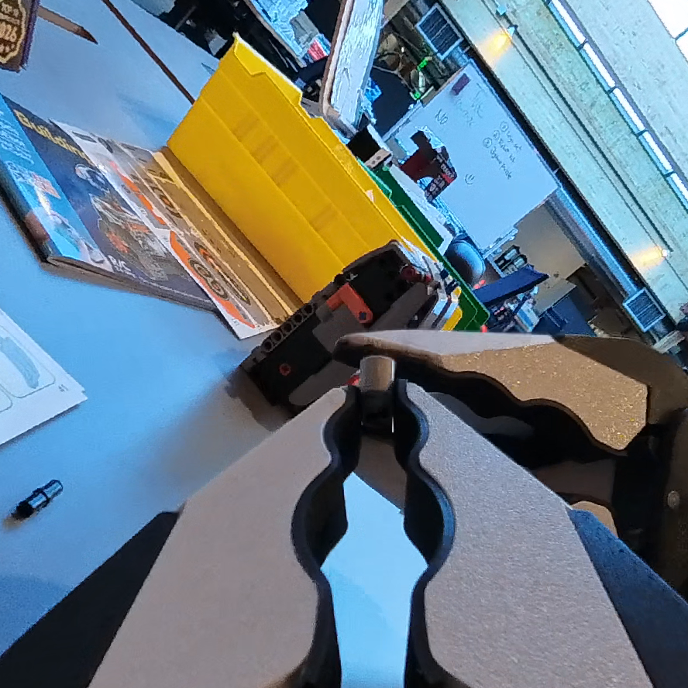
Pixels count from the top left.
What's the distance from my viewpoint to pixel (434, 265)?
Seen from the camera, pixel (434, 265) lies at a depth of 14.5 in.
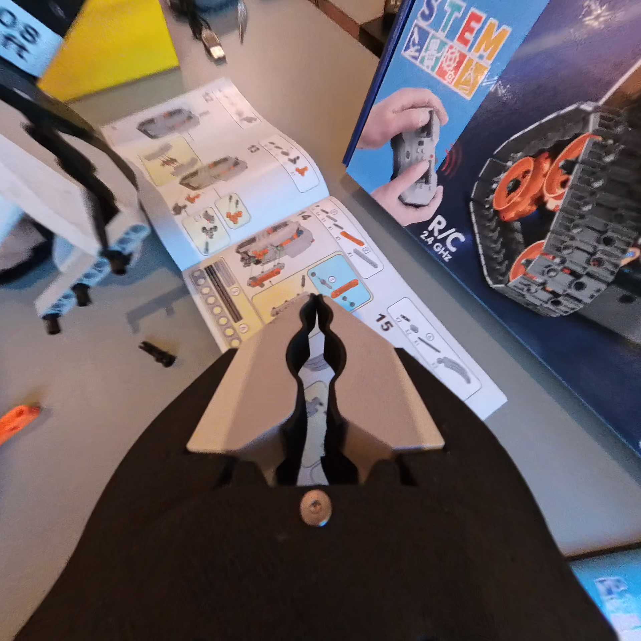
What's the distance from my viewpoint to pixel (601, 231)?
Seen from the camera, pixel (601, 231) lies at a depth of 4.3 in.
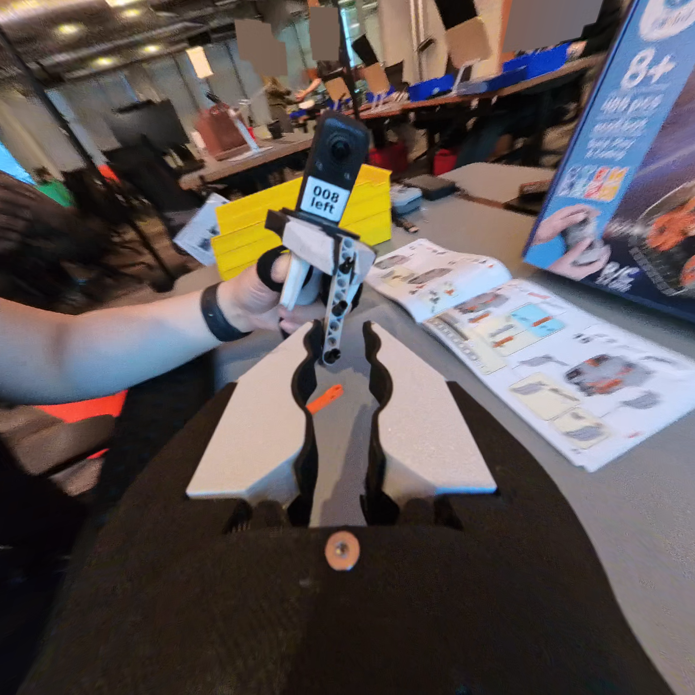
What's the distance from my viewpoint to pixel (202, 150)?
Seen from the camera, pixel (202, 150) lies at a depth of 122.0 in.
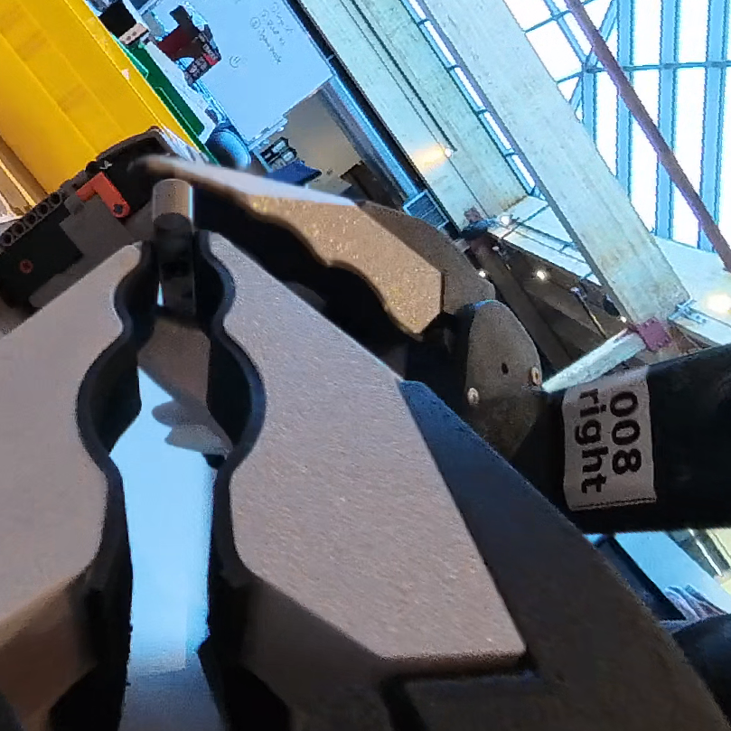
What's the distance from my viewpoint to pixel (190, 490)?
Seen from the camera, pixel (190, 490) lies at a depth of 16.2 in.
